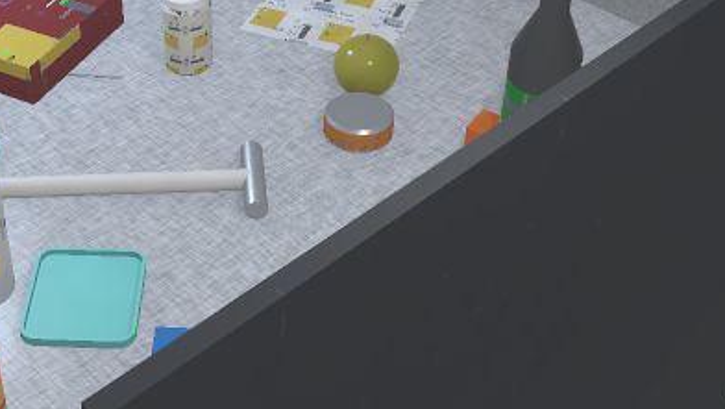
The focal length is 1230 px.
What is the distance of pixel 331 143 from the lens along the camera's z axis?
4.941 ft

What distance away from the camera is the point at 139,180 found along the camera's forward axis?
1.406 meters

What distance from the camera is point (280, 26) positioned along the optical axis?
170.2 cm

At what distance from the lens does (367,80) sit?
1539 mm

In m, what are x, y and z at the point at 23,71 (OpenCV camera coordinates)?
(-0.427, -0.167, 1.508)

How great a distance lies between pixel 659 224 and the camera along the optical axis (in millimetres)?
1349

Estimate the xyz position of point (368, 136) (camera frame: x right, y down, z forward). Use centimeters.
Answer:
(0.7, -8.2, 148.3)

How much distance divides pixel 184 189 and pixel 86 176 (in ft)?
0.378

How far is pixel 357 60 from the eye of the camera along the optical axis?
5.035ft

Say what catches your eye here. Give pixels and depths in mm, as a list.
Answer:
- can [359,123]: 1490 mm

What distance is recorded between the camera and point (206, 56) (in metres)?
1.593

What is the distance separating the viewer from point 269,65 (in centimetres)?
163.1

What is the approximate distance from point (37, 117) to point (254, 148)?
293mm
